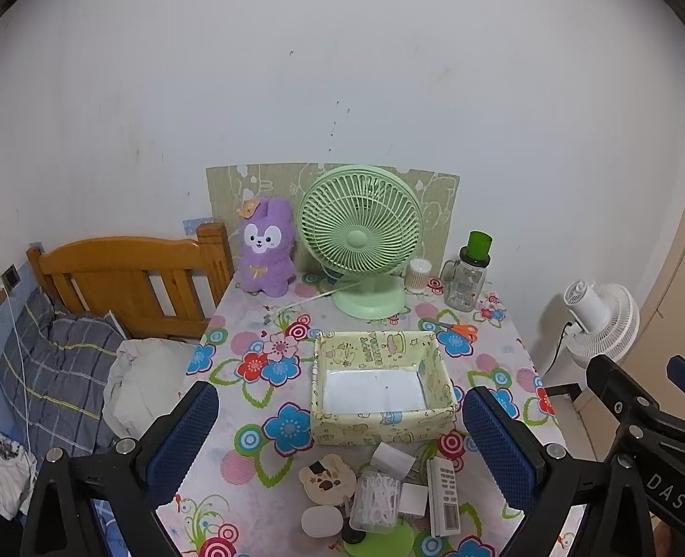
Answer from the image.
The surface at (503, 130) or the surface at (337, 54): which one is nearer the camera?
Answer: surface at (337, 54)
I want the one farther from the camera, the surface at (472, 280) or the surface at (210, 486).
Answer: surface at (472, 280)
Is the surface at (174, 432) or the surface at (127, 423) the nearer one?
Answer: surface at (174, 432)
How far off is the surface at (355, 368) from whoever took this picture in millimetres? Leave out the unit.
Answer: 499
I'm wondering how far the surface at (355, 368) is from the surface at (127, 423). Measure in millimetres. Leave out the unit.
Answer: 514
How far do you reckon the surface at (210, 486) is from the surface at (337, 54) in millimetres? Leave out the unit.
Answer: 802
